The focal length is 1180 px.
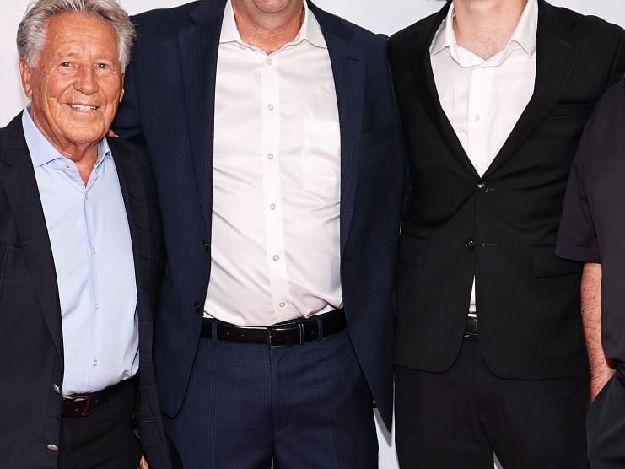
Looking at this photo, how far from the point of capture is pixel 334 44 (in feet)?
9.40

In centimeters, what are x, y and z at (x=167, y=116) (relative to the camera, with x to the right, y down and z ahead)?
(-33, -27, 280)

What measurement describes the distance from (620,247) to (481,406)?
0.53m

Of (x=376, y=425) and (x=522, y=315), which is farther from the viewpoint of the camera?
(x=376, y=425)

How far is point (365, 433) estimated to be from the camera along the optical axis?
2.87 m

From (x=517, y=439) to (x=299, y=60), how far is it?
104 centimetres

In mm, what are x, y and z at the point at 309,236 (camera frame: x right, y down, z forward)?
(-6, 6, 2773)

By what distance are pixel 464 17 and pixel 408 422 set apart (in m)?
0.98

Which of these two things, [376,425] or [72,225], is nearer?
[72,225]

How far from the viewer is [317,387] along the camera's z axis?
9.13 ft

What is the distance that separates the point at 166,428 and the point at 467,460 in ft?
2.35

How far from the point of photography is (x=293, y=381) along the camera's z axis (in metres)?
2.76

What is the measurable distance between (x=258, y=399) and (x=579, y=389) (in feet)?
2.48

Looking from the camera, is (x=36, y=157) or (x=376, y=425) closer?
(x=36, y=157)

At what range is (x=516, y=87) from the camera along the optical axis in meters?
2.78

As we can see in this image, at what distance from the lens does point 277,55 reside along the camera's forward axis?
286 cm

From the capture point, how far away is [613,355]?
2.46 m

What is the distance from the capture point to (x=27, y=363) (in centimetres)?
243

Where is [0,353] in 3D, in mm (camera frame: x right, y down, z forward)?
(-628, 241, 2437)

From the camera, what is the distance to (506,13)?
283 centimetres

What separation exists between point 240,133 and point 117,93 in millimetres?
361
